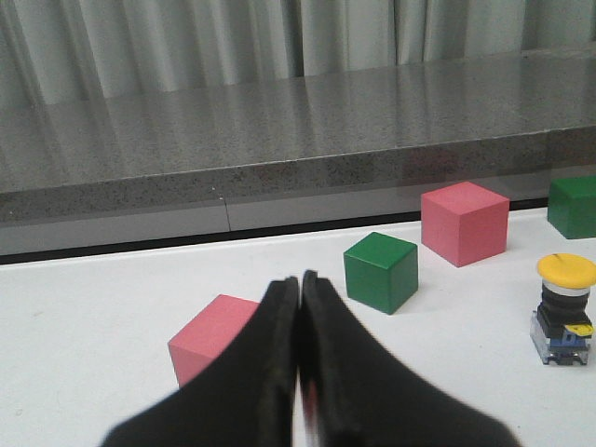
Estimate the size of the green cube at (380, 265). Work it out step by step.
True size: about 7.0 cm
Opposite edges: (380, 234), (380, 310)
Size in pixels = 310 - 234 = 76 px
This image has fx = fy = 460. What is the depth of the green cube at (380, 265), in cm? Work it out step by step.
Distance from the camera = focal length * true size / size in pixels = 460 * 7.0 / 76 = 42.4 cm
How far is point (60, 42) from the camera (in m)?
1.073
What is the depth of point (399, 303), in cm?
41.0
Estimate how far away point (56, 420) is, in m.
0.341
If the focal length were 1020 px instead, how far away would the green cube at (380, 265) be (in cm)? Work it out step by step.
Distance from the camera = focal length * true size / size in pixels = 1020 * 7.0 / 76 = 93.9 cm
